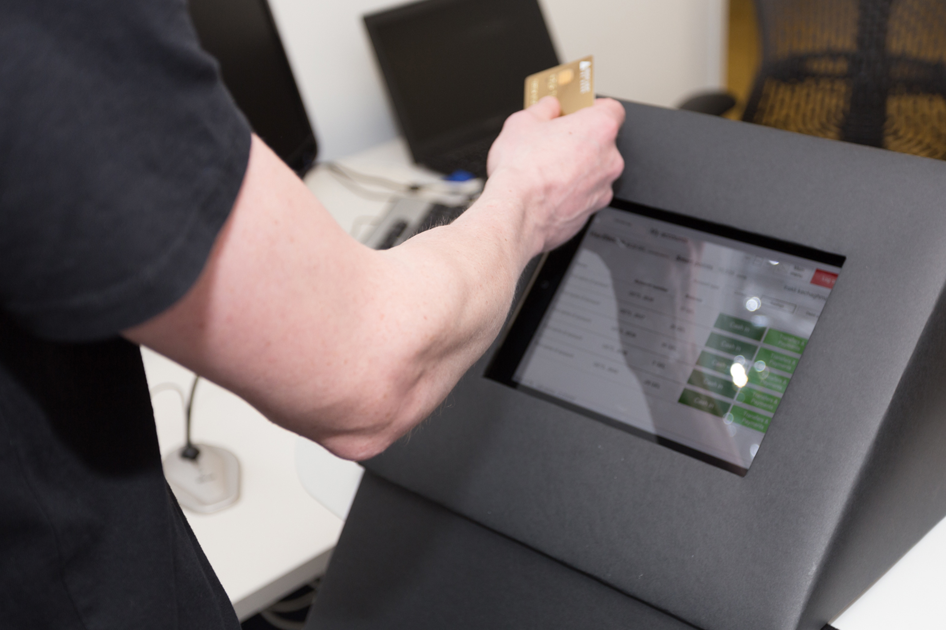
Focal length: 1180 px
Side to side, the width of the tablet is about twenty centimetres.
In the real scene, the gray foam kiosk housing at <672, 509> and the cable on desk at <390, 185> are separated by eighty-one centimetres, point to point.
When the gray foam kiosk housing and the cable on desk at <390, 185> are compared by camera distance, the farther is the cable on desk.
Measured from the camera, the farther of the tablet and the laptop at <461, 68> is the laptop.
